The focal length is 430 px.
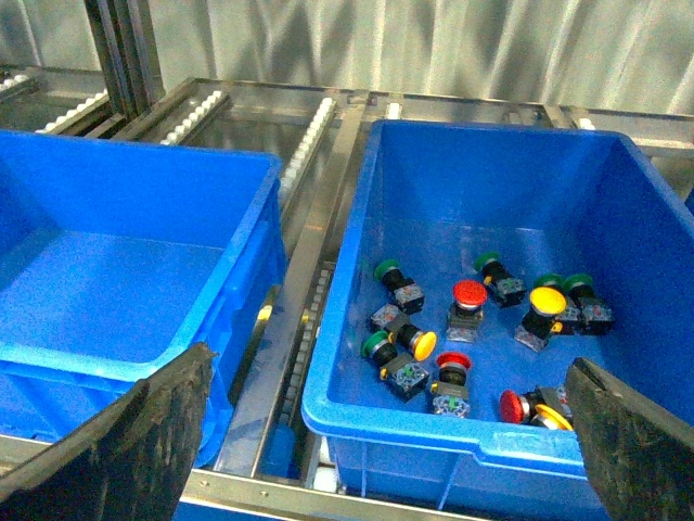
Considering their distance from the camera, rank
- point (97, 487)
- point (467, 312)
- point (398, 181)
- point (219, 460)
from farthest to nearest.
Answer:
point (398, 181) → point (467, 312) → point (219, 460) → point (97, 487)

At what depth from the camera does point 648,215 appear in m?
0.506

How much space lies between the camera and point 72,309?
57.1 centimetres

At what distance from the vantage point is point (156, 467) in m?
0.076

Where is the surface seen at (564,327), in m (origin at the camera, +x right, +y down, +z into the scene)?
(0.268, 0.076, 0.531)

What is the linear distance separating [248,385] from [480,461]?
251 mm

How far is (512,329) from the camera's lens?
0.556 meters

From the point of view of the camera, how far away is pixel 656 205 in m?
0.494

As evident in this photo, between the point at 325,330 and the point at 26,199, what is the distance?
57.9cm

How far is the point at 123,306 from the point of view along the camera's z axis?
575mm

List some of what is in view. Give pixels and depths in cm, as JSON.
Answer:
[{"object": "button crate", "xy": [342, 283], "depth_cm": 39.3}]

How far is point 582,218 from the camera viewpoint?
68.2 cm

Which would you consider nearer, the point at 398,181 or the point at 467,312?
the point at 467,312

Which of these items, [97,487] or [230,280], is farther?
[230,280]

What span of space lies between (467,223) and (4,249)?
0.724 metres

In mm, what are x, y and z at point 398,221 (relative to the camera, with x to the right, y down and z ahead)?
(88, -75, 746)

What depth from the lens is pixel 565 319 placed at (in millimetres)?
522

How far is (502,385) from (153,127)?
86.2 cm
